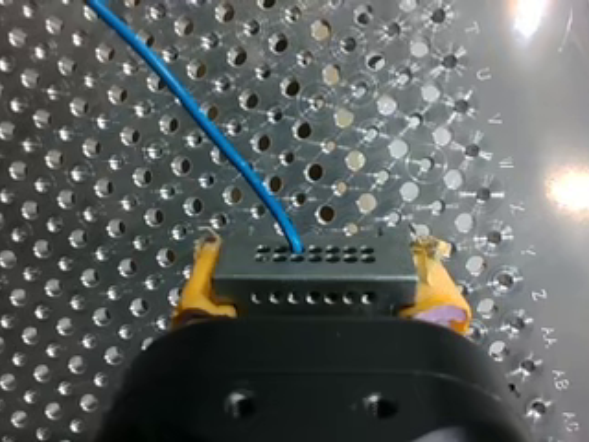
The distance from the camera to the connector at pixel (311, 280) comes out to 4.3 in.
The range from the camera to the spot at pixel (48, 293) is 11.0 in.
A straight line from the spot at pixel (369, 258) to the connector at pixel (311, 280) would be 0.5 in long.
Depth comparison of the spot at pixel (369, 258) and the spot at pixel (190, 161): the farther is the spot at pixel (190, 161).
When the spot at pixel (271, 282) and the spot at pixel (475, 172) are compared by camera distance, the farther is the spot at pixel (475, 172).
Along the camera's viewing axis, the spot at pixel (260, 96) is 10.1 in out.
